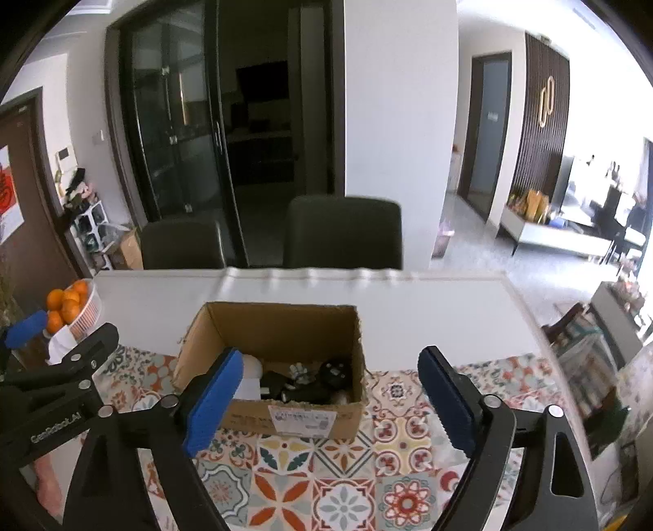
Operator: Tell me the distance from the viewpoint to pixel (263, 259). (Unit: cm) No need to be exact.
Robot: 193 cm
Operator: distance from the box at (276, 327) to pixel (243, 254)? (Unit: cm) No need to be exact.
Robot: 154 cm
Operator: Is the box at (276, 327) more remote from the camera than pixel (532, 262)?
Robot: No
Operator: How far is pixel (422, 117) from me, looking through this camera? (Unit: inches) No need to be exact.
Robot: 41 in
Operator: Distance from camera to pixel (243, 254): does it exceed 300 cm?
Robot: No
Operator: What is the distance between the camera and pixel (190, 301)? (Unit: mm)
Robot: 572 mm
